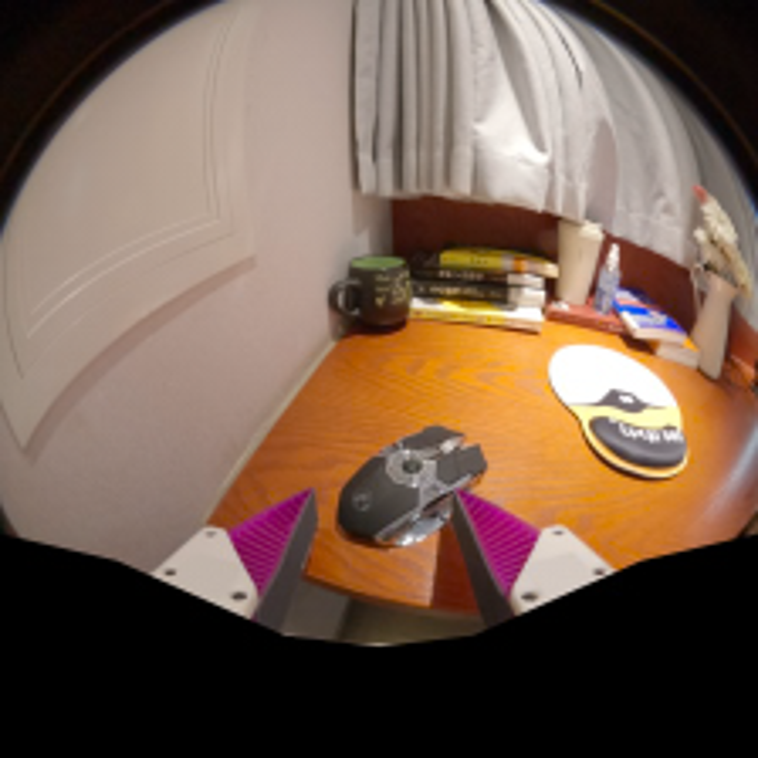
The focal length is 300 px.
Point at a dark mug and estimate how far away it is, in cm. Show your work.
Pixel: (373, 289)
Opposite edges: (329, 292), (407, 292)
Span in the image = 407 - 329 = 78 px
True span ≈ 10.5 cm
Depth = focal length × true span / span in the image = 300 × 10.5 / 78 = 40.4 cm
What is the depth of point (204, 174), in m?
0.143
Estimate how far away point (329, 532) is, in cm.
19.4
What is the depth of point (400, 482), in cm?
19.3
